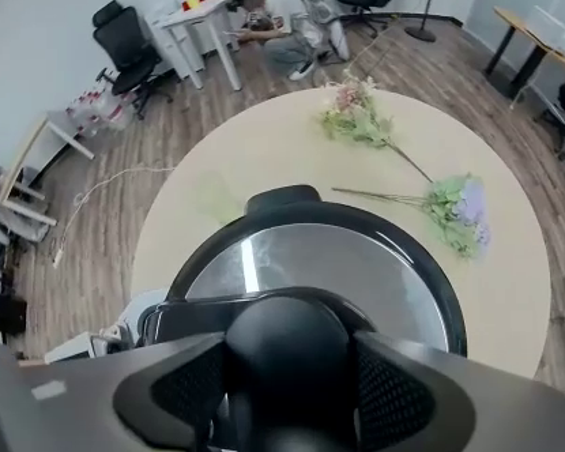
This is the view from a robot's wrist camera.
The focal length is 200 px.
- Out of the spot at pixel (481, 191) and the spot at pixel (108, 259), which one is the farther away?
= spot at pixel (108, 259)
- From the camera, how far is the spot at pixel (218, 215)? Measure in cm. Digits only.
= 44.6
- Depth estimate for the spot at pixel (104, 285), please. Measure in cm. Digits only.
= 132.6
- Please report the distance between the lens and the spot at pixel (194, 192). Measure in cm. Digits only.
= 47.9
- Need depth of the spot at pixel (407, 203) from the camera. Measure in cm. Digits only.
= 37.5
- I want to know how far the spot at pixel (203, 128) is from the camera. Measure in cm. Digits only.
= 165.7
